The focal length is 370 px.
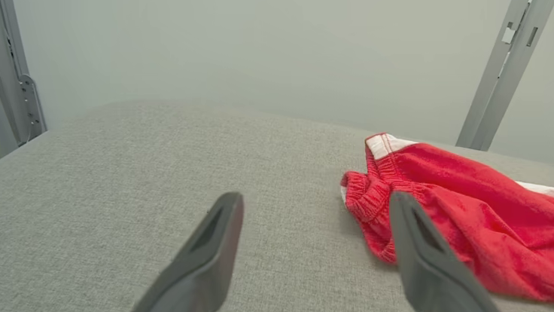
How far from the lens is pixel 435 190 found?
0.276 metres

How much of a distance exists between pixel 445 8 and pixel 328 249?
58.4 centimetres

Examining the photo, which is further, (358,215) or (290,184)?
(290,184)

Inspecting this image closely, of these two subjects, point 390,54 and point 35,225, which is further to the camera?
point 390,54

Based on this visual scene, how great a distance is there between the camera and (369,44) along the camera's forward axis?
2.339ft

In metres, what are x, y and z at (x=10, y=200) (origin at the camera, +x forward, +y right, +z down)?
(0.305, -0.215, 0.036)

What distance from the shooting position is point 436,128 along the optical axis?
765mm

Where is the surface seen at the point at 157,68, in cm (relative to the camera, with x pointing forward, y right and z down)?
(81.4, -25.1, -18.4)

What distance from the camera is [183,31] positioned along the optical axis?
0.768m

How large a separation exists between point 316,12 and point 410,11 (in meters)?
0.173

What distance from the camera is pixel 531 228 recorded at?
0.842 ft

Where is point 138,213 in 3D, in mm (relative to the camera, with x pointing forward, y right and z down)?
(293, -108, 45)

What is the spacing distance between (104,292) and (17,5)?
0.811m

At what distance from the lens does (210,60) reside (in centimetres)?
78.5

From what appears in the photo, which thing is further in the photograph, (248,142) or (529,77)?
(529,77)

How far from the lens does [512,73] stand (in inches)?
27.07

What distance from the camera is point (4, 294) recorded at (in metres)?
0.224

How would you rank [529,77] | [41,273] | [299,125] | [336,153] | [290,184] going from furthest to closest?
[529,77] > [299,125] > [336,153] > [290,184] > [41,273]

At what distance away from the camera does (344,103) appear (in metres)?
0.776

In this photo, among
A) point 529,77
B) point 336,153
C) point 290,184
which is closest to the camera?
point 290,184

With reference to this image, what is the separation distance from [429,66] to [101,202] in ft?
2.094

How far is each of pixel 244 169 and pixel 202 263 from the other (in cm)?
28.1

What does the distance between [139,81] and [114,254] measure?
0.649 meters
